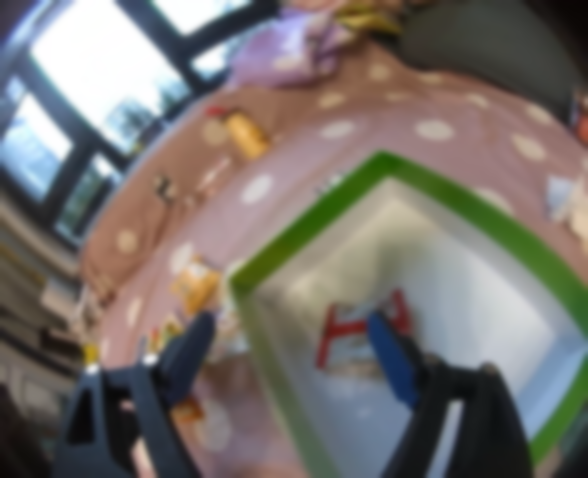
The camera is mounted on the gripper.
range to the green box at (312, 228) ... 217 mm
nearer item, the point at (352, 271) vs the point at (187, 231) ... the point at (352, 271)
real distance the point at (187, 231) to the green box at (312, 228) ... 361 mm
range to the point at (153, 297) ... 408 mm
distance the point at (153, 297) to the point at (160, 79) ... 1191 mm
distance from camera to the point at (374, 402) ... 147 mm
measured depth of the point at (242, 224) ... 373 mm
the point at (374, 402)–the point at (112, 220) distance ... 726 mm
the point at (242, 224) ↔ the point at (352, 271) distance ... 217 mm
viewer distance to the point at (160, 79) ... 812 mm
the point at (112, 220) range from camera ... 505 mm
